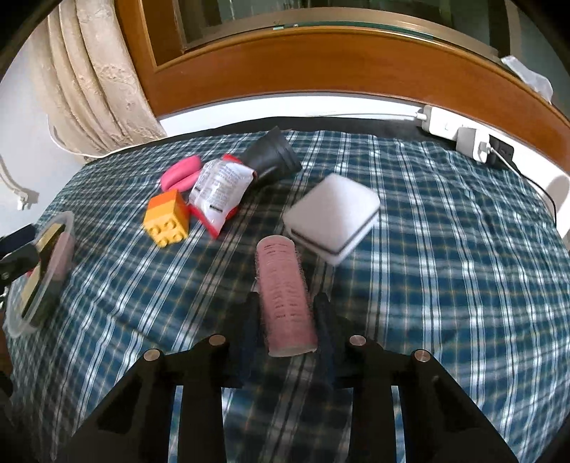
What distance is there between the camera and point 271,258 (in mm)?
125

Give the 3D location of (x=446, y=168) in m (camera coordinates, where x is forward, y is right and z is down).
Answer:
(0.219, 0.206, -0.094)

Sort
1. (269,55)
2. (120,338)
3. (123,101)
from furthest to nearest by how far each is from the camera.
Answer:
1. (123,101)
2. (269,55)
3. (120,338)

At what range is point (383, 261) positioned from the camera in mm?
150

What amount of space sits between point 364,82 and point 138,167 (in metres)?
0.416

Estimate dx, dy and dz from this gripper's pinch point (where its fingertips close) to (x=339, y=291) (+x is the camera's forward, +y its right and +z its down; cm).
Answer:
(1.1, 3.3, -0.4)

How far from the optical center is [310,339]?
97 millimetres

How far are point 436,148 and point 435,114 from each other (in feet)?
0.185

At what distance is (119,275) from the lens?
0.168 m

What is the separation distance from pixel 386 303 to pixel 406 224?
0.252 ft

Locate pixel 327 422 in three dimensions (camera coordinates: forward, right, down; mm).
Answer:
(87, 22, 97)

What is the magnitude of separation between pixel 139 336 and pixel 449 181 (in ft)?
1.131

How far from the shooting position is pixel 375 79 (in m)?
0.249

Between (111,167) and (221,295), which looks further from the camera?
(111,167)

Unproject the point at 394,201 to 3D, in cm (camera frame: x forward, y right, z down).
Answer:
(18.9, 10.2, -3.8)

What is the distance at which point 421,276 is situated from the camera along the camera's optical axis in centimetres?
13.7

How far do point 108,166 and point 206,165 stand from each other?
436mm

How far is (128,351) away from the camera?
0.392 ft

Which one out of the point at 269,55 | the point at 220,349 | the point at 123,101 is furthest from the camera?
the point at 123,101

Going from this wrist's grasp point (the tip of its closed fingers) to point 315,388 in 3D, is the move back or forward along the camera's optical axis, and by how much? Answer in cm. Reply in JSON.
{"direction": "back", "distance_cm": 2.7}

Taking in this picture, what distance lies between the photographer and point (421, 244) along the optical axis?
0.155m

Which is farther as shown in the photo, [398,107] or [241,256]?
[398,107]

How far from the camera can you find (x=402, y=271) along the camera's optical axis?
0.143 metres

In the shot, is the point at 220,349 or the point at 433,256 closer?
the point at 220,349

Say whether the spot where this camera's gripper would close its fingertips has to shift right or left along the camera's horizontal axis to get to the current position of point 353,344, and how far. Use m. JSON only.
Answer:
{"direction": "right", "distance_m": 0.024}

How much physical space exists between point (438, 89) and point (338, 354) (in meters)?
0.385

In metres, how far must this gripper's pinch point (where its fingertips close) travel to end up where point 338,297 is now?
0.033
